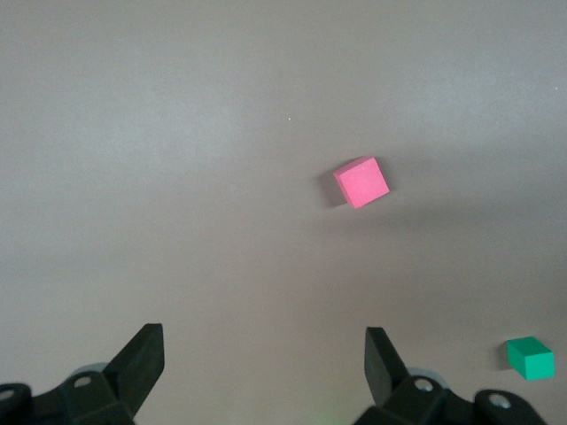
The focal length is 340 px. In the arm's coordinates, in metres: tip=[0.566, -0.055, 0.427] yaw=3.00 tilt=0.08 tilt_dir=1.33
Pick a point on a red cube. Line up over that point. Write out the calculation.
Red cube: pixel (361, 183)
Going straight down, the gripper lands at: (282, 211)
Offset right in the image ~ 0.121 m
Offset up in the image ~ 0.050 m
Image right, in the arm's axes = (cos(yaw), sin(yaw)) = (cos(3.00), sin(3.00)) = (-0.990, 0.141)
Image up, in the arm's axes = (-sin(yaw), cos(yaw)) = (-0.141, -0.990)
Move = offset right * image right + offset up * image up = 0.121 * (-0.990, 0.141) + 0.050 * (-0.141, -0.990) = (-0.127, -0.032) m
New position = tip + move = (0.566, -0.055) + (-0.127, -0.032) = (0.439, -0.087) m
Length of the move = sqrt((-0.127)**2 + (-0.032)**2) = 0.131 m
Lined up to begin with (within 0.02 m)? 0.131 >= 0.02, so no
